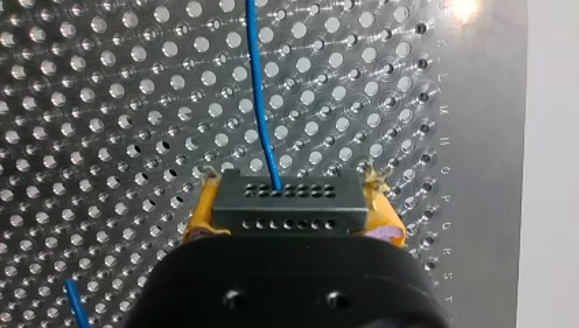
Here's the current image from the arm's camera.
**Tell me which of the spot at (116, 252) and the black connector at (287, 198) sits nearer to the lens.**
The black connector at (287, 198) is nearer.

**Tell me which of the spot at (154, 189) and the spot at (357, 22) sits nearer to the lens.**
The spot at (357, 22) is nearer.

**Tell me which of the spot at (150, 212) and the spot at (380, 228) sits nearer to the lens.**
The spot at (380, 228) is nearer.

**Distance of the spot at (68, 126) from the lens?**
27.4 cm from the camera.

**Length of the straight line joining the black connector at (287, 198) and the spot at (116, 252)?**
Around 22.9 cm, point to point.

